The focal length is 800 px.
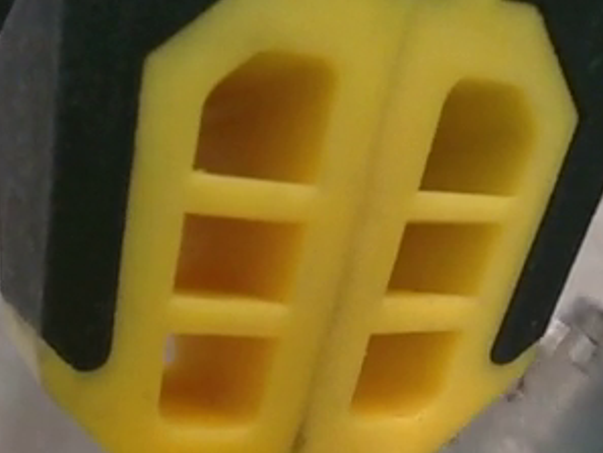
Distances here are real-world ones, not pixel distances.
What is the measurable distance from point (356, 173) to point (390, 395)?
0.027 m

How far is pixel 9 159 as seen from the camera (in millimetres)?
73

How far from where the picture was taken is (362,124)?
0.208 feet

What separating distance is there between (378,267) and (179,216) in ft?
0.062

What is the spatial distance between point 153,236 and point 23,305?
0.60 inches

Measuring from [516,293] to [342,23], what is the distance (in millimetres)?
33

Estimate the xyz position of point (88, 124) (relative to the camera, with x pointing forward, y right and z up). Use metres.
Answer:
(0.055, -0.015, 0.007)

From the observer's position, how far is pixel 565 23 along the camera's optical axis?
6.7cm

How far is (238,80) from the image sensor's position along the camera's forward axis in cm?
6.4

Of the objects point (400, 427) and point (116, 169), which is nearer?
point (116, 169)

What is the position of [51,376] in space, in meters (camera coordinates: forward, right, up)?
(0.063, -0.020, -0.012)

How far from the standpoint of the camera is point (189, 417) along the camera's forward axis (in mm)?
71

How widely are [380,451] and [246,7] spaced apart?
0.045m

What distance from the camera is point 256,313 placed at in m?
0.067

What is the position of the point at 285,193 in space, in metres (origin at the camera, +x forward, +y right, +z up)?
(0.063, -0.001, 0.002)

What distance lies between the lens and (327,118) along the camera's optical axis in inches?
2.46

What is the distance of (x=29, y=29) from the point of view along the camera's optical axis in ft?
0.201

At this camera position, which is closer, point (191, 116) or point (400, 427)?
point (191, 116)

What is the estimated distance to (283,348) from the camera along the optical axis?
0.069 metres

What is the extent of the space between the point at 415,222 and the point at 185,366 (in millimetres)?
25
